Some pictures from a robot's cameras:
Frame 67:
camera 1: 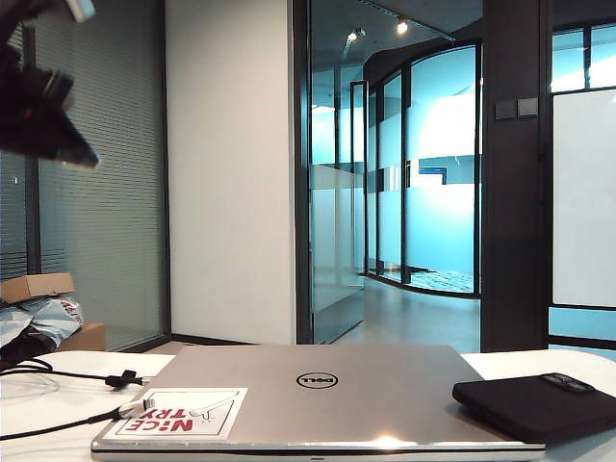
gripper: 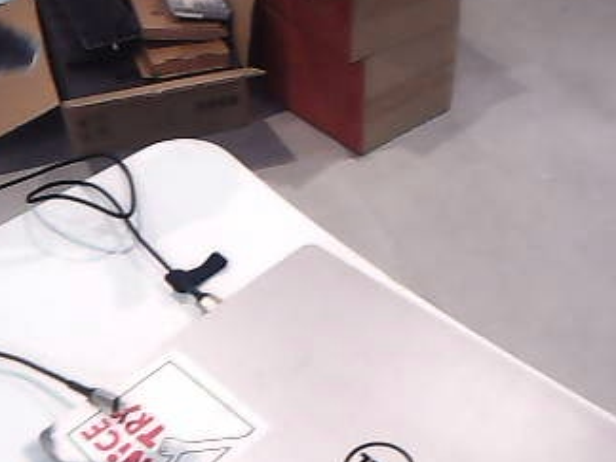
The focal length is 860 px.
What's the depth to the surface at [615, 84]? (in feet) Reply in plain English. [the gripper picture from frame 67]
Maybe 6.7 feet.

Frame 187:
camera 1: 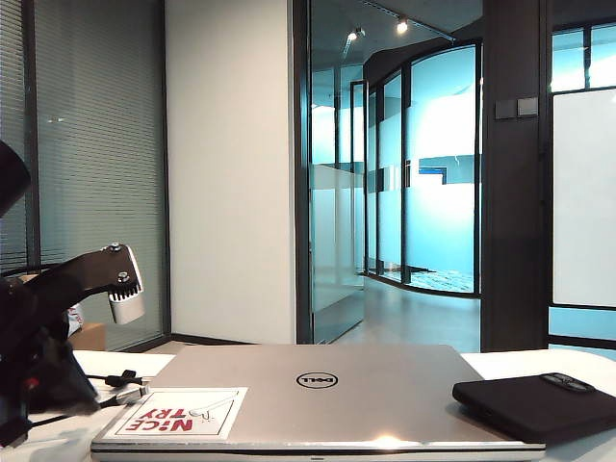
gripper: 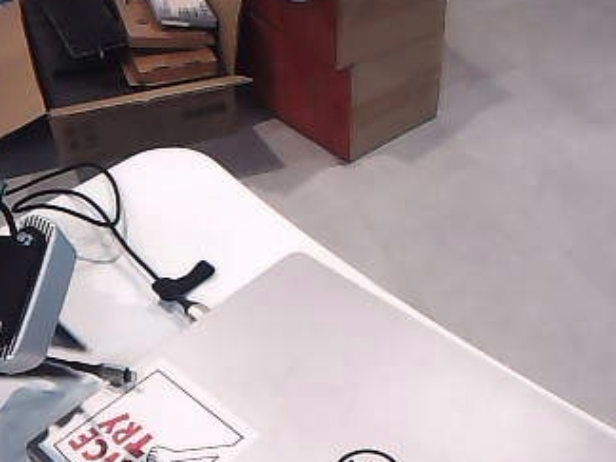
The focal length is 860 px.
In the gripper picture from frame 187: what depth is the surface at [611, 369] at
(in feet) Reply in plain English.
I'd estimate 4.6 feet.

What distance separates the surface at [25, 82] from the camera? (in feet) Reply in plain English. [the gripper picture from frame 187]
Looks like 6.1 feet.

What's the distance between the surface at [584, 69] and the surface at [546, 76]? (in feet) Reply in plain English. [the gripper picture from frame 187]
It comes to 0.3 feet.

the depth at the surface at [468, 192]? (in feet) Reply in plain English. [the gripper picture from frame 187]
Maybe 5.8 feet.

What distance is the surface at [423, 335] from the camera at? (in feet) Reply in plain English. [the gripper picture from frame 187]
Depth: 1.8 feet.

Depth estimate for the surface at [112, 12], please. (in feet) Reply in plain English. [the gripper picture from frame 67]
Somewhere near 6.5 feet.

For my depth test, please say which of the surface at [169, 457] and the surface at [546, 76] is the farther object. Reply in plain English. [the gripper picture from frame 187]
It's the surface at [546, 76].

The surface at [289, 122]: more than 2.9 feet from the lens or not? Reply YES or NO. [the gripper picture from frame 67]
YES

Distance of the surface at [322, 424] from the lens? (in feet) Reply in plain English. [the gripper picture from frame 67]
Approximately 1.6 feet.

